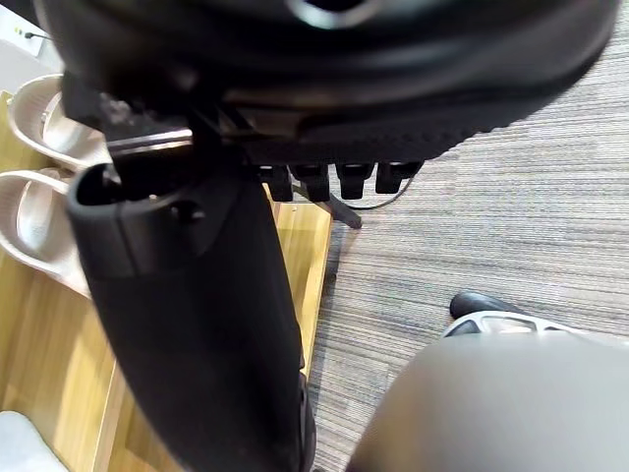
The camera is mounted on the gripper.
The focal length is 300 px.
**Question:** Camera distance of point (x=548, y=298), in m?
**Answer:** About 0.475 m.

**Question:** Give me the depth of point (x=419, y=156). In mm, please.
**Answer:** It's roughly 69 mm from the lens.

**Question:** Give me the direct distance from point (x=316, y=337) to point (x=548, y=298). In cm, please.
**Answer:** Around 43.0 cm, point to point.

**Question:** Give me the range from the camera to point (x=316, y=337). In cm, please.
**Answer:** Maybe 64.6 cm.

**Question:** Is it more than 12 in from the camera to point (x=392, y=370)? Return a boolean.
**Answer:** True

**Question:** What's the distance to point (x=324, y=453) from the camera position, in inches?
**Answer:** Estimated at 23.1 in.

